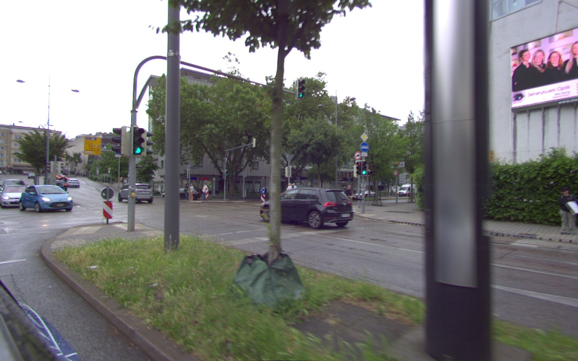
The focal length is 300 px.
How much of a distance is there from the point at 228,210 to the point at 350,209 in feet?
34.0

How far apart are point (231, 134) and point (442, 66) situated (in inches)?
1286

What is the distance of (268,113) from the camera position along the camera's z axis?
355 centimetres

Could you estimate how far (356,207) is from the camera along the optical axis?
1016 cm

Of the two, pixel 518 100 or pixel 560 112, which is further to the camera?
pixel 518 100

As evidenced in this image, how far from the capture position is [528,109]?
25878 millimetres

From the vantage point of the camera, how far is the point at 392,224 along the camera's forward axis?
512 inches

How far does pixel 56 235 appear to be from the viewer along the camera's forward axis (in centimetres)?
872

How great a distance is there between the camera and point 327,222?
1017 centimetres

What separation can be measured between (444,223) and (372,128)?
40.6ft

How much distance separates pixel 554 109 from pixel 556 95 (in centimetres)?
113

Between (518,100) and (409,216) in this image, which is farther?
(518,100)

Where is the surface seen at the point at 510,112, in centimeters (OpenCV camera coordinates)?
(2037, -583, 2705)

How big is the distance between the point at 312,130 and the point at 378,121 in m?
6.89

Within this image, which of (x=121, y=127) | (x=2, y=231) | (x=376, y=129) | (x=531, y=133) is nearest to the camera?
(x=121, y=127)

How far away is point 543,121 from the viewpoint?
989 inches

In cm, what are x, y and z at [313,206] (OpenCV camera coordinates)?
(103, 92, 1062)

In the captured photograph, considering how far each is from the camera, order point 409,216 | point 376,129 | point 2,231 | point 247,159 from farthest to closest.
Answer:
1. point 247,159
2. point 376,129
3. point 409,216
4. point 2,231

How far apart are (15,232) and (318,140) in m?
20.8

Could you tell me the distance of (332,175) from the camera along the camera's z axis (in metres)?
61.9

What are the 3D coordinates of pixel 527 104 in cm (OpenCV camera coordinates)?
(2066, -618, 2551)

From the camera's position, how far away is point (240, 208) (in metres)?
20.2

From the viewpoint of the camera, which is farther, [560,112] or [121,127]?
[560,112]
